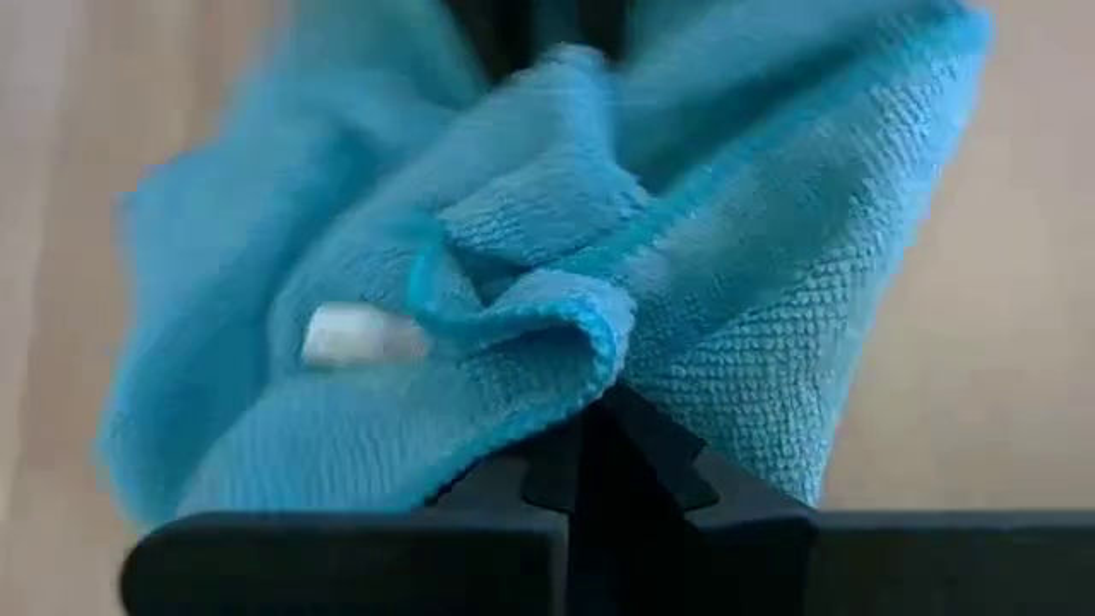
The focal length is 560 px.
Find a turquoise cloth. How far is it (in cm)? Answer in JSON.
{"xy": [633, 221], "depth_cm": 11.5}
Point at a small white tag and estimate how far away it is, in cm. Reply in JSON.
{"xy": [360, 334], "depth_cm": 12.1}
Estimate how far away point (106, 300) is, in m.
0.166
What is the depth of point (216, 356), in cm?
14.1
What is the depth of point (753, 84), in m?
0.122
